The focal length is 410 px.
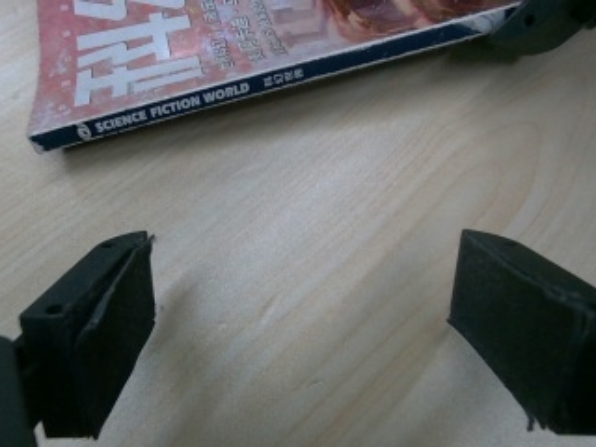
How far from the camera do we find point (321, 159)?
5.03 inches

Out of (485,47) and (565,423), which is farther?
(485,47)

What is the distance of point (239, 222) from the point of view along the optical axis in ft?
0.387

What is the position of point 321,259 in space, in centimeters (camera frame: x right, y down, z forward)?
(0.6, 1.0, 11.4)

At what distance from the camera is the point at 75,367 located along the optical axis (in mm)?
60

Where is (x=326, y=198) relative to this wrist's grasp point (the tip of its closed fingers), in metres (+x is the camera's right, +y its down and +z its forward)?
(0.006, -0.015, 0.008)

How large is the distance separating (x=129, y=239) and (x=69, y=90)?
0.070 meters

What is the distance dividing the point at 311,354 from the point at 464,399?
0.127 ft

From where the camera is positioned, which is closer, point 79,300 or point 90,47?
point 79,300

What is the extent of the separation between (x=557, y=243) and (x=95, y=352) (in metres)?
0.122

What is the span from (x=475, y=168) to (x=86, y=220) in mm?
119

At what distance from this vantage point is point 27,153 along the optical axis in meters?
0.124

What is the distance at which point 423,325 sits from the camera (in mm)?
109

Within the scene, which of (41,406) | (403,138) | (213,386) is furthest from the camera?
(403,138)

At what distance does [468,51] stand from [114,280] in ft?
0.463

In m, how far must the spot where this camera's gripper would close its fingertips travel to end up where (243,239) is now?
0.018

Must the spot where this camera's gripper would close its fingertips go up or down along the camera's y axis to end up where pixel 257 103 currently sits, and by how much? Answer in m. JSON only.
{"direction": "up", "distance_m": 0.048}

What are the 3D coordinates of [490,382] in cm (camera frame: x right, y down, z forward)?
(4.8, 4.0, 10.4)

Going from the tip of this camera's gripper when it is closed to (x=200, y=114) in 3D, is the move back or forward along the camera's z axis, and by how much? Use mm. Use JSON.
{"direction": "forward", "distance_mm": 19}

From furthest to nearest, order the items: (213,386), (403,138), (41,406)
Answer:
(403,138) > (213,386) > (41,406)

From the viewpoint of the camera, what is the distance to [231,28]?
5.49 inches

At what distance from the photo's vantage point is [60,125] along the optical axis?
0.115 meters

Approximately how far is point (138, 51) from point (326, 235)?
9.0 centimetres

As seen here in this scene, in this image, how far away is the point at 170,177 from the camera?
0.123 m

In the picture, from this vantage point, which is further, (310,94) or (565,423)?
(310,94)

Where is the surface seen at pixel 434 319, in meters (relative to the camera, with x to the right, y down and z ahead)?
(0.036, 0.025, 0.109)

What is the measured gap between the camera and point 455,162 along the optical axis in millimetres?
129
